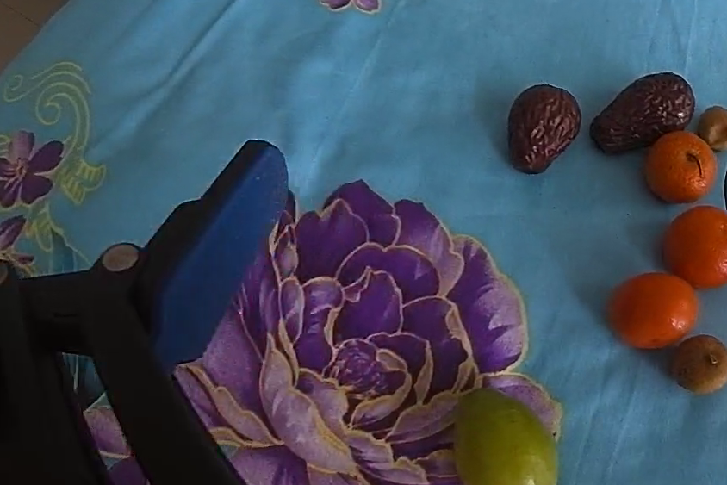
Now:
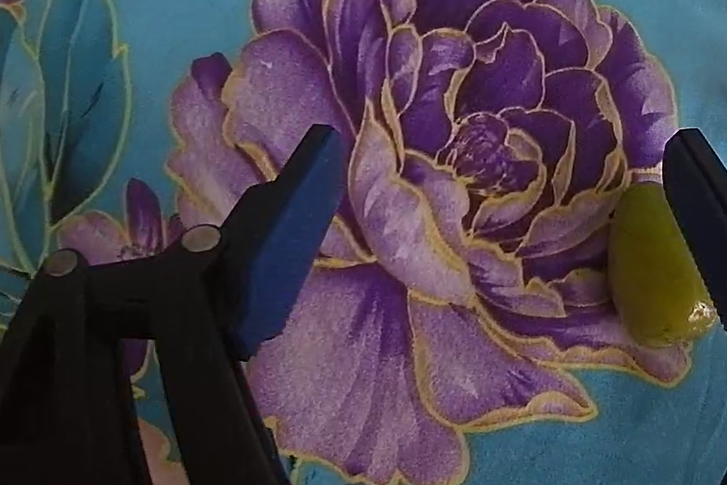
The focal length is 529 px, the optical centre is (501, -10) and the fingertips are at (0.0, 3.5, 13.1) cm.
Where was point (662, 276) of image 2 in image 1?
[499, 457]
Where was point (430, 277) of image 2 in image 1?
[322, 455]
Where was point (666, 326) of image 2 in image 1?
out of view
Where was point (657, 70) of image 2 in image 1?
[507, 287]
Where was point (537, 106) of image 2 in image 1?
[398, 331]
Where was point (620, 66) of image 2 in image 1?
[470, 290]
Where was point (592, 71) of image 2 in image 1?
[443, 298]
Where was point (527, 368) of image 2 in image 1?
out of view
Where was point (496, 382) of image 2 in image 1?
out of view
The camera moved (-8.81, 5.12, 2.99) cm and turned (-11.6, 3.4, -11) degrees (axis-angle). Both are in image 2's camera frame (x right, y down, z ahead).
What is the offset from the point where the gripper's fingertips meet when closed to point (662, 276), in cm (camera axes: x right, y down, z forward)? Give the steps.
Match in image 1: (499, 457)
Lens distortion: too large to triangulate
Estimated depth ≈ 12.5 cm
Right of the camera ≈ 4.4 cm
Down from the camera ≈ 7.8 cm
From the fingertips = (right, down, depth) - fingertips = (4.4, 7.8, 12.5) - (0.0, 3.5, 13.1) = (4.4, 4.3, -0.6) cm
If I closed now, would that point be between the fingertips? no
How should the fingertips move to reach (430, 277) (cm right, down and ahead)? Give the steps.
Match in image 1: (322, 455)
Lens distortion: too large to triangulate
Estimated depth ≈ 13.3 cm
Right of the camera ≈ -2.0 cm
Down from the camera ≈ 8.1 cm
From the fingertips = (right, down, depth) - fingertips = (-2.0, 8.1, 13.3) - (0.0, 3.5, 13.1) = (-2.0, 4.6, 0.2) cm
If I closed now, would that point be between the fingertips? no
